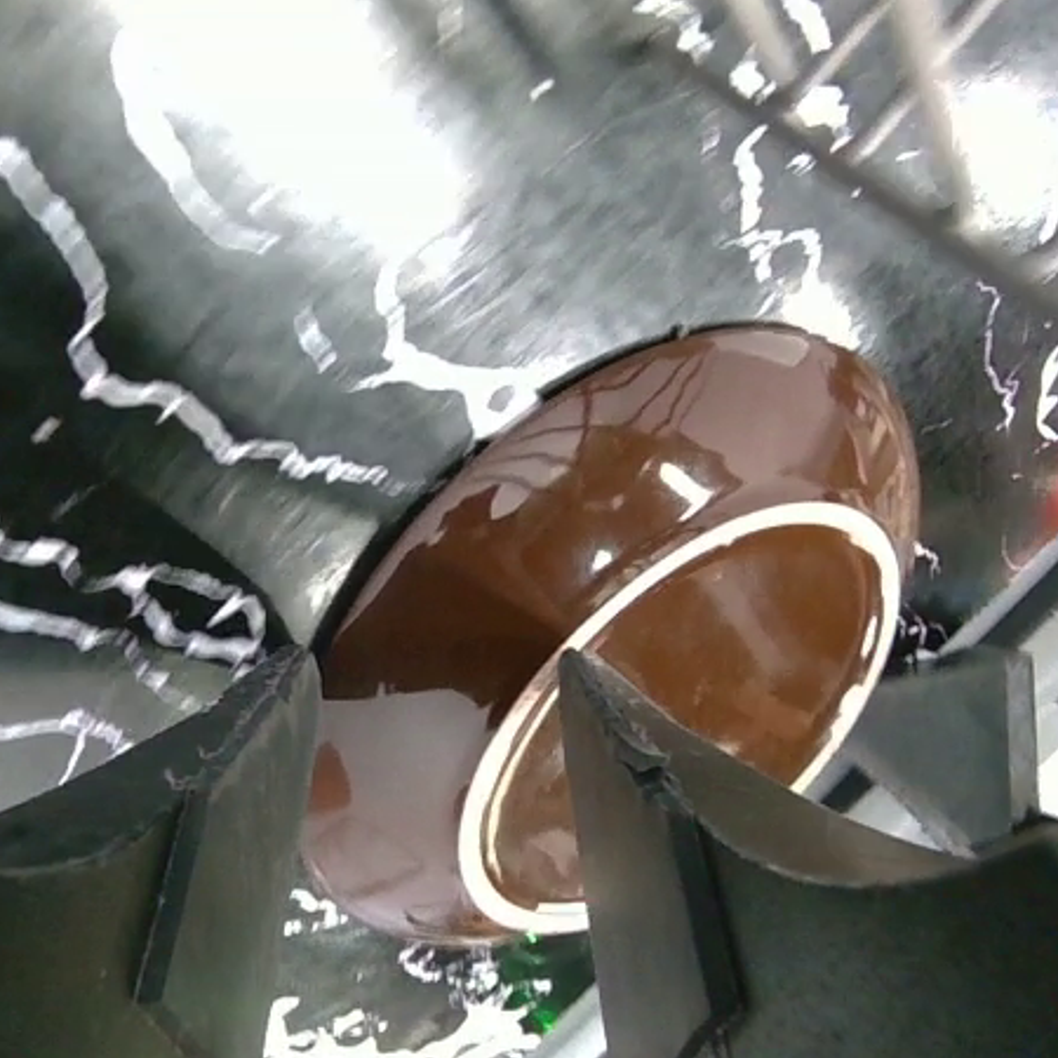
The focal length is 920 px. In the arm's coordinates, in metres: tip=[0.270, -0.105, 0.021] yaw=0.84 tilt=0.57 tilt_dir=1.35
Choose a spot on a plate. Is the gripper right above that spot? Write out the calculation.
Plate: at (433, 682)
Spot straight below the gripper: (435, 668)
Error right in the picture ~ -0.001 m
Error up in the picture ~ -0.002 m
Picture right, in the arm's axes = (cos(yaw), sin(yaw)) = (cos(0.84), sin(0.84)) = (0.667, 0.745)
Picture up, in the arm's axes = (-sin(yaw), cos(yaw)) = (-0.745, 0.667)
Move = error right * picture right + error up * picture up = -0.001 * (0.667, 0.745) + (-0.002) * (-0.745, 0.667) = (0.001, -0.002) m
Goal = tip + move = (0.270, -0.105) + (0.001, -0.002) = (0.271, -0.107) m
Length of the move = sqrt(0.001**2 + (-0.002)**2) = 0.002 m
Lined up (within 0.02 m)? 0.002 < 0.02, so yes
